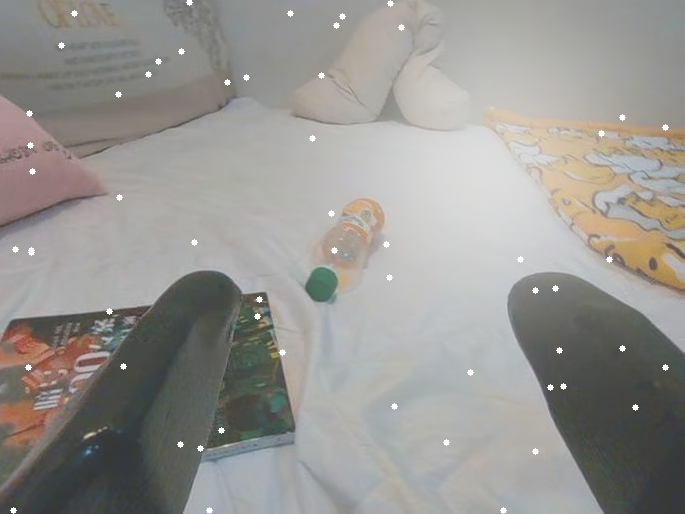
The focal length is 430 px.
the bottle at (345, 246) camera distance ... 49.5cm
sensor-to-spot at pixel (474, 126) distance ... 119.3cm
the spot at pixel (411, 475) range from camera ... 27.3cm
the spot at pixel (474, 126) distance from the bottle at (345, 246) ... 85.7cm
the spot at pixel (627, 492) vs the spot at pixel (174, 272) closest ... the spot at pixel (627, 492)
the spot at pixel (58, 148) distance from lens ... 57.6cm
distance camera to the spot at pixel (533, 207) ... 69.5cm
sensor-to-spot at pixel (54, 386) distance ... 31.2cm
